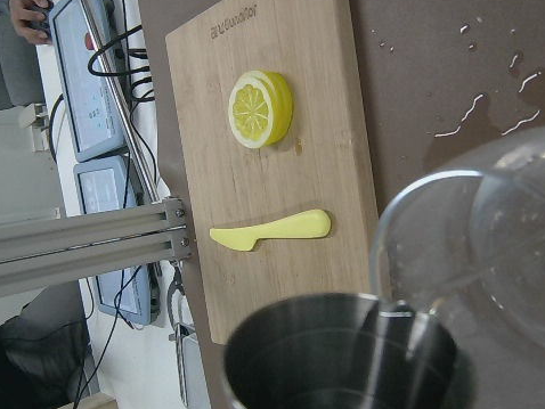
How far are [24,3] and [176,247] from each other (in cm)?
81.3

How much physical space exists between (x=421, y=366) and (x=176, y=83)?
0.43 meters

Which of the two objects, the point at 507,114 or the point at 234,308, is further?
the point at 234,308

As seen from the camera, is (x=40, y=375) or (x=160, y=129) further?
(x=40, y=375)

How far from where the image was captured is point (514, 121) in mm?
305

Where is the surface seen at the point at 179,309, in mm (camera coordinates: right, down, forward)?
(-147, 166, 846)

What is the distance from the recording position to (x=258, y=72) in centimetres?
42.2

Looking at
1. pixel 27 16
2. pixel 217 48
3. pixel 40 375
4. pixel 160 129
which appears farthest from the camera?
pixel 40 375

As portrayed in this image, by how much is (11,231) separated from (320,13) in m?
0.34

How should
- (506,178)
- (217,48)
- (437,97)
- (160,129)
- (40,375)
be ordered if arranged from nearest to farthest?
(506,178), (437,97), (217,48), (160,129), (40,375)

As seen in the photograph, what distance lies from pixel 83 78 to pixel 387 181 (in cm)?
74.5

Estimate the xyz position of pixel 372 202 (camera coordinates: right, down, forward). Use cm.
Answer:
(7.3, -0.2, 38.7)

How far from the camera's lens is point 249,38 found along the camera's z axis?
1.481 feet

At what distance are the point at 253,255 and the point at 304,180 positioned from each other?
0.10 m

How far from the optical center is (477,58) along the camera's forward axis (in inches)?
12.48

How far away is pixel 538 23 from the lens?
28.7 cm

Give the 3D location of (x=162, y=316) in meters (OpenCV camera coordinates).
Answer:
(-0.190, 0.193, 0.922)

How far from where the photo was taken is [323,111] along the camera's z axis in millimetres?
399

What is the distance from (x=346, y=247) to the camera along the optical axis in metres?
0.40

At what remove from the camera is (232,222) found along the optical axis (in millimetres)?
509

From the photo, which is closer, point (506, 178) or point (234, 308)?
point (506, 178)

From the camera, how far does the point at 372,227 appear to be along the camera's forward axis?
15.20 inches

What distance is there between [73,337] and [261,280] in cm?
100.8
